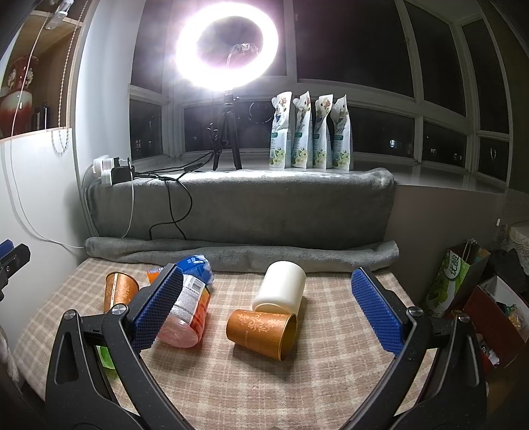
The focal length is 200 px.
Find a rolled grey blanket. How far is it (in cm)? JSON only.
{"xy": [241, 255], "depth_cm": 42.3}
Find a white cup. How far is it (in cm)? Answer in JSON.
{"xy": [281, 291], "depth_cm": 28.2}
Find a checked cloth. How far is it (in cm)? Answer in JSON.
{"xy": [264, 380], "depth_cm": 19.4}
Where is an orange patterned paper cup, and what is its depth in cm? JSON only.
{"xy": [261, 332], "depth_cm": 22.0}
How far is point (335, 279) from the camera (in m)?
0.394
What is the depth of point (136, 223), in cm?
45.5
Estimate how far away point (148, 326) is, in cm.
6.8
